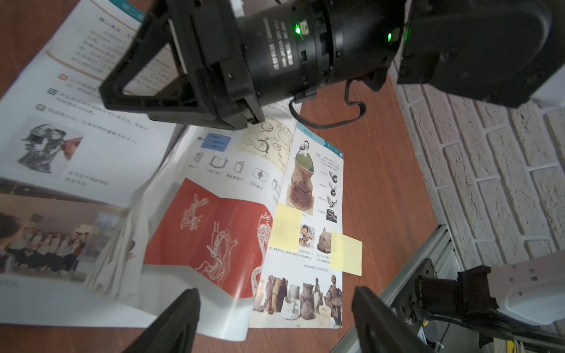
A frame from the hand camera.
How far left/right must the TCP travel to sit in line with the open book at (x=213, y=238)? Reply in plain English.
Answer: Probably 5.0 centimetres to the left.
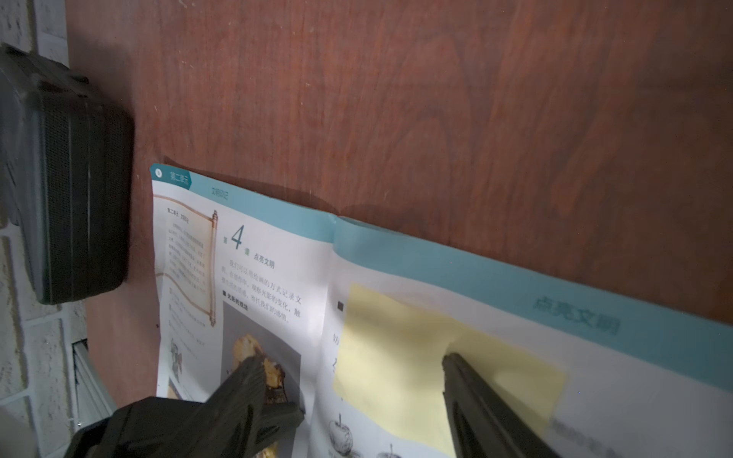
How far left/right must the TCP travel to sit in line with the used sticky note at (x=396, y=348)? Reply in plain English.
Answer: Probably 1.6 centimetres to the right.
